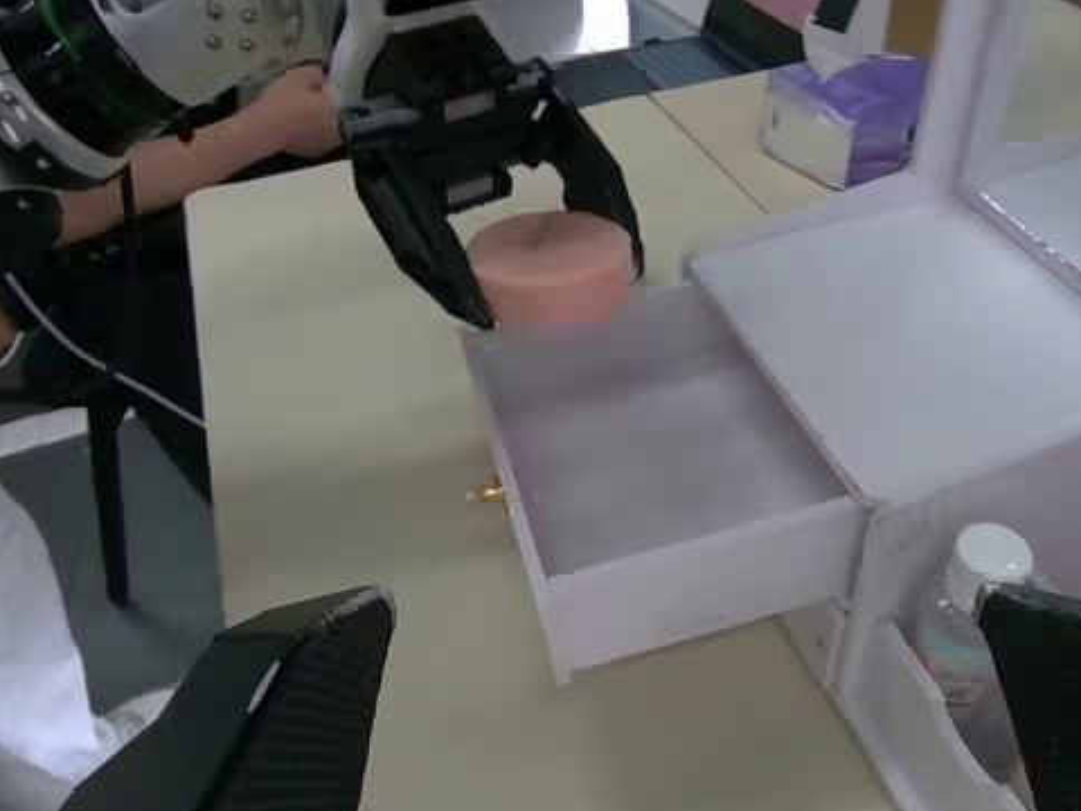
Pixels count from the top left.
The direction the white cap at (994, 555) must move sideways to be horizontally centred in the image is left.
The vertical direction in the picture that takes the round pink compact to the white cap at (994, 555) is down.
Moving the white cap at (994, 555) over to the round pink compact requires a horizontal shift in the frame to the left.
